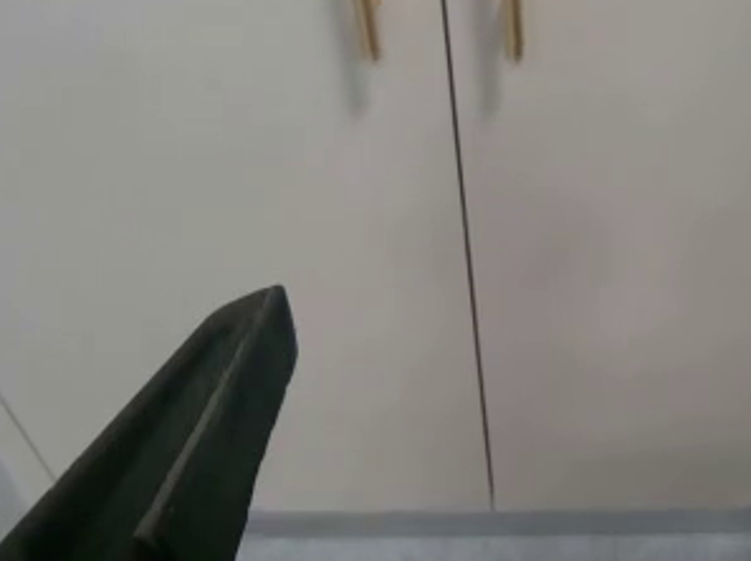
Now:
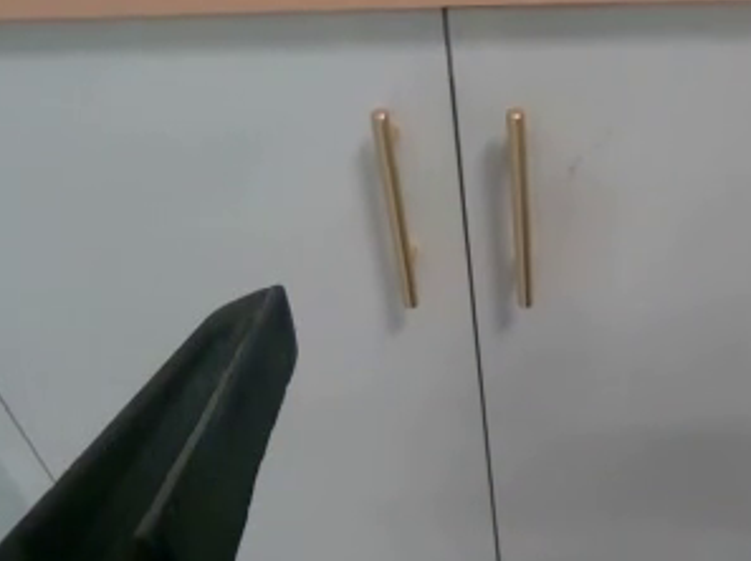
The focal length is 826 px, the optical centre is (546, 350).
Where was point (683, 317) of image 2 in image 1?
[709, 78]
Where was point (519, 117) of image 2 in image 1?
out of view
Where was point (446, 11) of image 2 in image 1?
out of view
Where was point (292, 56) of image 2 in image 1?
out of view
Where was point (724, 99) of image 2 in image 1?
out of view
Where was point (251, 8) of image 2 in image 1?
out of view
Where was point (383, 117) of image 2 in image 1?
out of view
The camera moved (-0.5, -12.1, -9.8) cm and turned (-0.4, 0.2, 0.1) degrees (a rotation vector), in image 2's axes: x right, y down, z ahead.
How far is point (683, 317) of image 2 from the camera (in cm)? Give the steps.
Match in image 1: (709, 78)
Lens distortion: small
With the camera's turn undone = (709, 78) rotated by (0.4, -0.2, -0.1) degrees = (706, 71)
Shift in y = 71 - 317 = -246 px
Pixels from centre = 71 - 350 = -279 px
Depth = (focal length * move down - pixels from centre * move ahead) / shift = (826 * (-12.1) - (-279) * (-9.8)) / (-246) = (-9994.6 - 2734.2) / (-246) = -12728.8 / (-246) = 51.7 cm
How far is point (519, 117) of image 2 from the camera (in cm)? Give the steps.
Match in image 1: out of view, so can't triangulate
Estimated depth ≈ 40.7 cm
